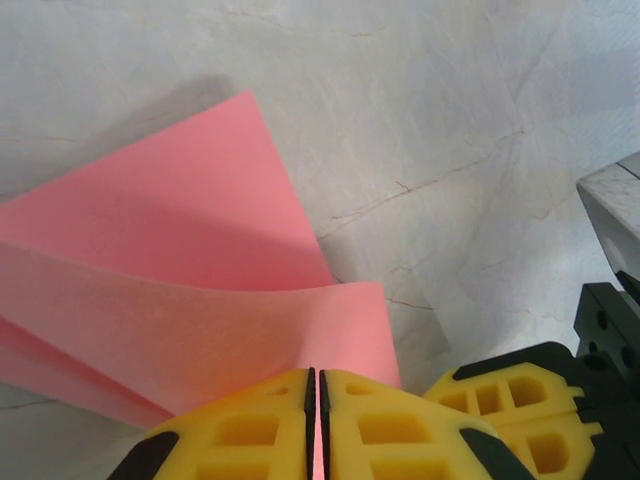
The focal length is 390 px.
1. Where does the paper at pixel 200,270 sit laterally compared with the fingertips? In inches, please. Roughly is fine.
left by 1
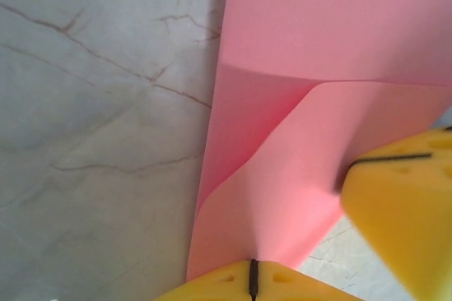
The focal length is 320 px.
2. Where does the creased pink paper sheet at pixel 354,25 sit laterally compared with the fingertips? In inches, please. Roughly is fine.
right by 1
